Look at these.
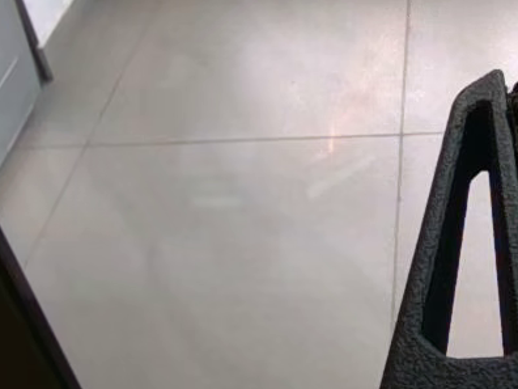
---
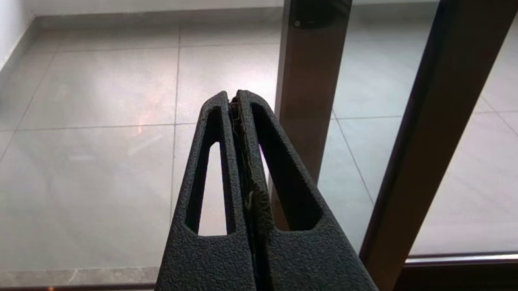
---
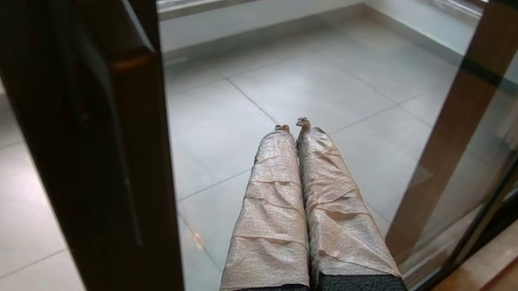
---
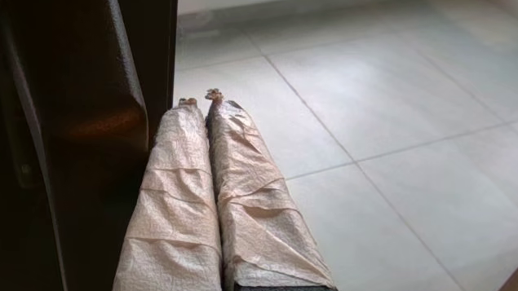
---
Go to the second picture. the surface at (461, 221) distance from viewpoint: 1.263 metres
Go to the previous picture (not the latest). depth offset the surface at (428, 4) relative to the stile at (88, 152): 2.215 metres
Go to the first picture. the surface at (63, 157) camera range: 0.783 metres
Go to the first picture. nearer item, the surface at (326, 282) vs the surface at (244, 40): The surface at (244, 40)
